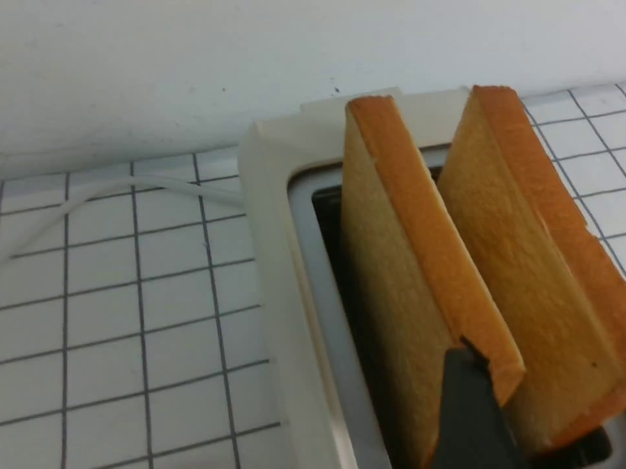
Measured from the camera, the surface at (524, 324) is 17.7 cm away.
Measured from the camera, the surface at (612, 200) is 46.7 cm away.
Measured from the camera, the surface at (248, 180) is 25.5 cm away.
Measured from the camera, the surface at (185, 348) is 39.2 cm away.
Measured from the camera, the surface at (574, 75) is 53.3 cm away.
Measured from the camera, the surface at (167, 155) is 50.3 cm away.
